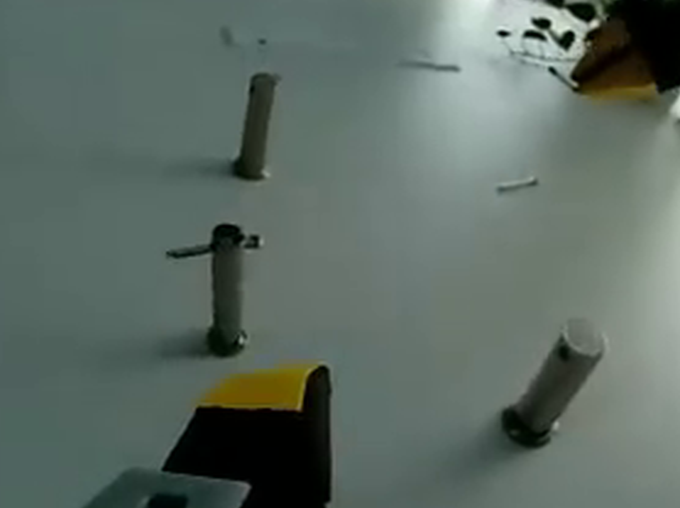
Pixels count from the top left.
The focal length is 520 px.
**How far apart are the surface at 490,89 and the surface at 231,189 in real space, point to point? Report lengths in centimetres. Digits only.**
38.6

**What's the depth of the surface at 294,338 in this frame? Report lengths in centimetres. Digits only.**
25.1

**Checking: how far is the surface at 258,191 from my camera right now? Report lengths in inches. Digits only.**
13.0

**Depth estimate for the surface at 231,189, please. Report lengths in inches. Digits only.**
12.8

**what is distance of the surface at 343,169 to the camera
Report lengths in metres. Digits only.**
0.372

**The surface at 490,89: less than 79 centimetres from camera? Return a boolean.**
true

